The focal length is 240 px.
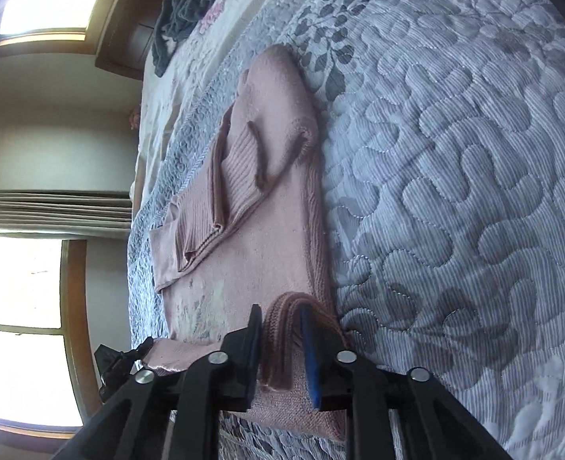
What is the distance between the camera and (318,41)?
185mm

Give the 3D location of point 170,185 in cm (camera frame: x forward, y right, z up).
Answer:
(55.3, -27.6, 11.4)

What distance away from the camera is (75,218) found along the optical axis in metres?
1.127

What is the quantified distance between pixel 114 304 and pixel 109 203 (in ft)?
2.173

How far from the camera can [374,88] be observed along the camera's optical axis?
133 mm

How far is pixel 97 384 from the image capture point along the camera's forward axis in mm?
942

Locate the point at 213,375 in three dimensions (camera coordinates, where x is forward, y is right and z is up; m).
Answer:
(0.065, -0.022, -0.046)

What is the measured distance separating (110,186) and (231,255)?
1.617 metres

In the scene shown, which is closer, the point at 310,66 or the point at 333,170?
the point at 333,170

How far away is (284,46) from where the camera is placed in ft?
0.736

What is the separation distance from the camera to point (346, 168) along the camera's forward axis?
0.149 m

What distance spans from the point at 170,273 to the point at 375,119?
43.0 centimetres

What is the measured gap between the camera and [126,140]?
5.255 feet

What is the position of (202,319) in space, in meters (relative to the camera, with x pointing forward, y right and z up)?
(0.311, -0.112, -0.123)

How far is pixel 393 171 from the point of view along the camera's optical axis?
119mm

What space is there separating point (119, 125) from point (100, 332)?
1.653m

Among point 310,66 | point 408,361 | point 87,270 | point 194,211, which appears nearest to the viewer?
point 408,361

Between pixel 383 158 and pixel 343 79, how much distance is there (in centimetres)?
8.4

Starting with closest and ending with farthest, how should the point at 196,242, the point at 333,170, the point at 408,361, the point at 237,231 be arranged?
the point at 408,361 → the point at 333,170 → the point at 237,231 → the point at 196,242

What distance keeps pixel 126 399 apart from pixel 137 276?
83.2 centimetres

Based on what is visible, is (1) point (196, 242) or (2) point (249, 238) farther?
(1) point (196, 242)

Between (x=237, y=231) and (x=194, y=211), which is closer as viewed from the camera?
(x=237, y=231)

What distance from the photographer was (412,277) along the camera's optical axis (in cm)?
10.7
